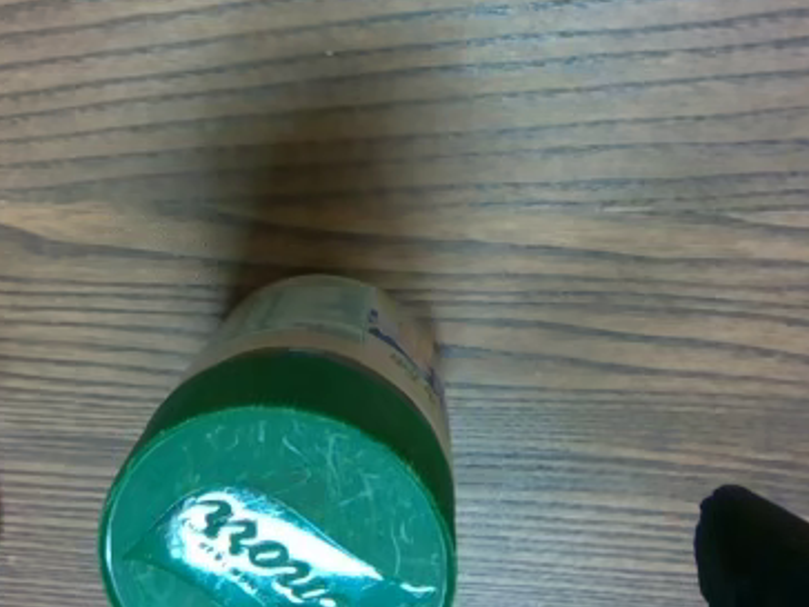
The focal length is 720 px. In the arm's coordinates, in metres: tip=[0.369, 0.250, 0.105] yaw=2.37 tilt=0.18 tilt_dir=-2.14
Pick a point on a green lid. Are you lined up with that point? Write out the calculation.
Green lid: pixel (278, 528)
Spot straight below the gripper: (360, 411)
Offset right in the picture ~ -0.014 m
Offset up in the picture ~ -0.019 m
Picture right, in the arm's axes = (cos(yaw), sin(yaw)) = (cos(2.37), sin(2.37)) = (-0.717, 0.697)
Picture up, in the arm's axes = (-sin(yaw), cos(yaw)) = (-0.697, -0.717)
Move = offset right * picture right + offset up * picture up = -0.014 * (-0.717, 0.697) + (-0.019) * (-0.697, -0.717) = (0.023, 0.004) m
Goal = tip + move = (0.369, 0.250) + (0.023, 0.004) = (0.392, 0.254) m
Distance to move = sqrt(0.023**2 + 0.004**2) = 0.023 m
Lined up (within 0.02 m)? 0.023 >= 0.02, so no
